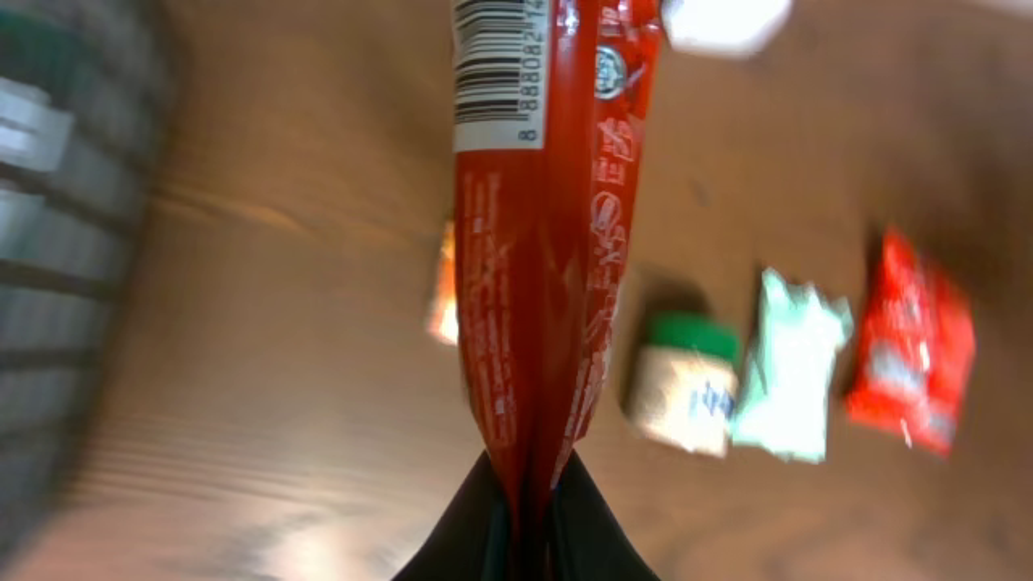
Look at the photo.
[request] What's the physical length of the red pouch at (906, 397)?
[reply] about 14.4 centimetres
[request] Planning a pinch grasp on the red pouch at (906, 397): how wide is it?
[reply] about 9.2 centimetres
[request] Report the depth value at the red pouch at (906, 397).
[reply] about 42.6 centimetres
